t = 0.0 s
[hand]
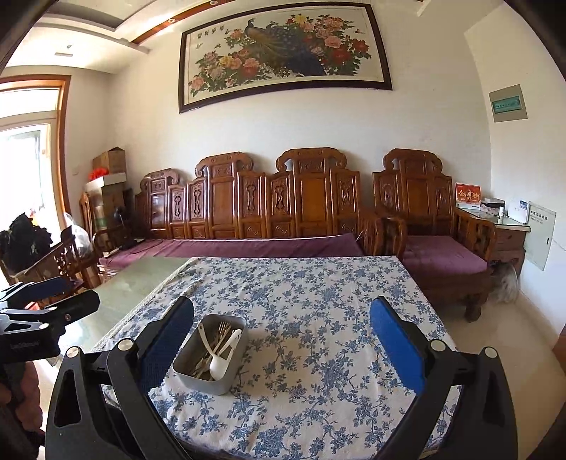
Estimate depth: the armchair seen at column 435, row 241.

About 1236 mm.

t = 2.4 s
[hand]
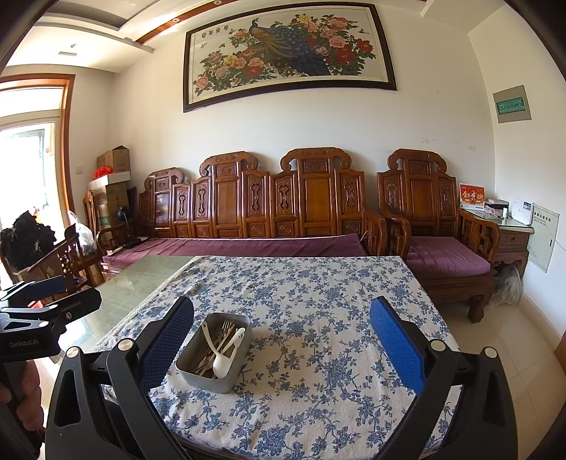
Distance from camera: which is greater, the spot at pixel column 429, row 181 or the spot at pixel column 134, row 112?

The spot at pixel column 134, row 112.

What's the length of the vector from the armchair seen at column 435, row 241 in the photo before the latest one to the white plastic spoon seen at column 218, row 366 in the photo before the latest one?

About 1488 mm.

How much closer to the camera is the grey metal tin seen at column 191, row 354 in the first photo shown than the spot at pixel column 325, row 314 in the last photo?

152 mm.

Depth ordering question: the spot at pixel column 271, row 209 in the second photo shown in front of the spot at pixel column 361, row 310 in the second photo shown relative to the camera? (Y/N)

N.

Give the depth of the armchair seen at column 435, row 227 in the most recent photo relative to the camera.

About 1355 mm.

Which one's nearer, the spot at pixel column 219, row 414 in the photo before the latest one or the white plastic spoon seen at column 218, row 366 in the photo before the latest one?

The spot at pixel column 219, row 414 in the photo before the latest one.

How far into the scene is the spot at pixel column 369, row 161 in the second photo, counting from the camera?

About 1474 mm.

